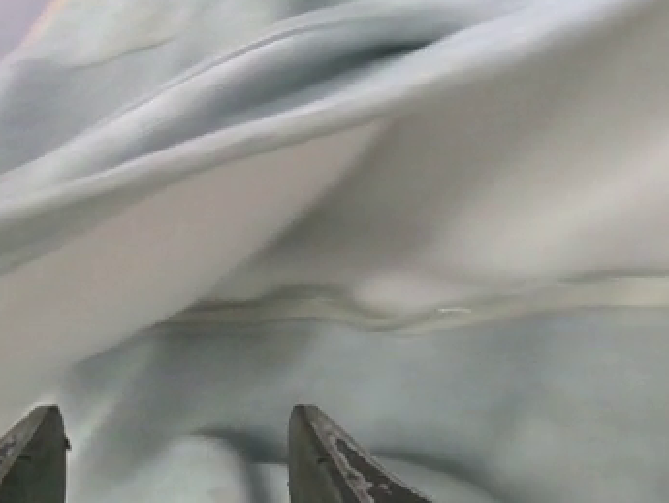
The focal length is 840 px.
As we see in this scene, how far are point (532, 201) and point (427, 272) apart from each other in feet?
0.127

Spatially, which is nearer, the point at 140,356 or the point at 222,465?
the point at 222,465

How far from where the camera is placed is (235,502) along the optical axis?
0.922 ft

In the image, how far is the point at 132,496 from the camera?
1.035ft

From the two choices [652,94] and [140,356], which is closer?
[652,94]

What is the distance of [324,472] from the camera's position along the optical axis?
11.0 centimetres

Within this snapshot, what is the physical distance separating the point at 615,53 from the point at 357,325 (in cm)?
11.5

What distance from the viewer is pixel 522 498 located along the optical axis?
232 mm

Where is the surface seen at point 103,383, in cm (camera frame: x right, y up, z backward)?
(-10.0, -5.7, -35.1)

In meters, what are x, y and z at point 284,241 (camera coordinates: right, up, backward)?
(-0.019, 0.003, -0.310)

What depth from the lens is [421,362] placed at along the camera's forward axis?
26.5 cm

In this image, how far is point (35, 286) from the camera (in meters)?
0.173

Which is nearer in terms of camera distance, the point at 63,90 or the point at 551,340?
the point at 551,340

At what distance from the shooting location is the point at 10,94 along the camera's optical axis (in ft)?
1.801

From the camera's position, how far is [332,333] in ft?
0.969

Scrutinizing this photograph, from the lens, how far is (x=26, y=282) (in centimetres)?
16.8

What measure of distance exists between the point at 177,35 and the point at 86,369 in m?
0.191

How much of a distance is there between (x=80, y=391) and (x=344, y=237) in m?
0.141

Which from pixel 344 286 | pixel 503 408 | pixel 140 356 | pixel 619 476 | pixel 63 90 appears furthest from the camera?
pixel 63 90

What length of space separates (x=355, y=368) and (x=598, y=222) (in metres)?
0.087

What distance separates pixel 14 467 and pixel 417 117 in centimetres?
23.7

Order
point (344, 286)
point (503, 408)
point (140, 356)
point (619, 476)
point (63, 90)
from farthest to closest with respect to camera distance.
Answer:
1. point (63, 90)
2. point (140, 356)
3. point (344, 286)
4. point (503, 408)
5. point (619, 476)

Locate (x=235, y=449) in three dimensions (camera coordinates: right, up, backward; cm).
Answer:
(-3.5, -7.0, -29.3)
